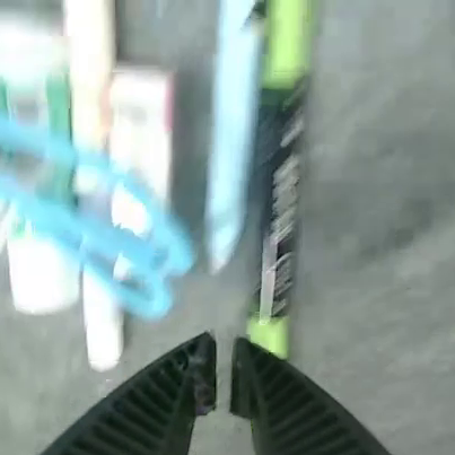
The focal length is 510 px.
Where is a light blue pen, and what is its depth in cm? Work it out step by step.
Pixel: (239, 36)
Endpoints: (213, 134), (253, 137)
Size in the image = √((253 − 213)² + (137 − 134)²) = 40 px
Real size ≈ 1.2 cm
Depth = focal length × real size ÷ size in the image = 510 × 1.2 ÷ 40 = 15.3 cm
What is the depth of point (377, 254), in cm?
16.7
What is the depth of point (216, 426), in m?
0.188
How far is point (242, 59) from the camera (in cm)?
14.4
